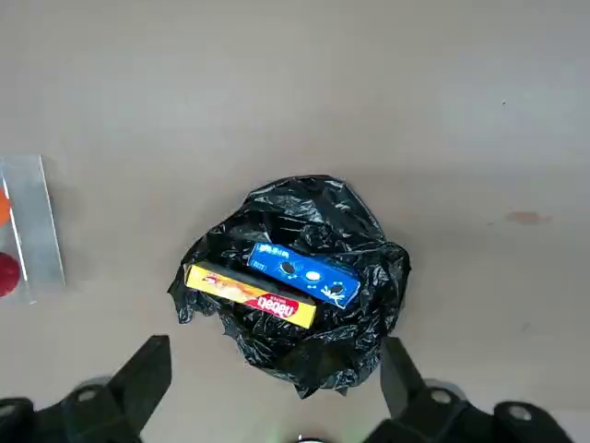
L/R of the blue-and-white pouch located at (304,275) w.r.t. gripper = right
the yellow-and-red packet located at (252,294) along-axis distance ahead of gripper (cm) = 37.0
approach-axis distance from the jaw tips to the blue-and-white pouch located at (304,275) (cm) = 40.2
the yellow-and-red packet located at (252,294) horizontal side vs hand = left
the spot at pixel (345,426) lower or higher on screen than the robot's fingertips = lower
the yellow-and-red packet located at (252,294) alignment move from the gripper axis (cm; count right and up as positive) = (-6.5, -9.9)
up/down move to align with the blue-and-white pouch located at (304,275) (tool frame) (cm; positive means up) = -7.8
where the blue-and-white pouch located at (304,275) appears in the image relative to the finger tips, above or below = above
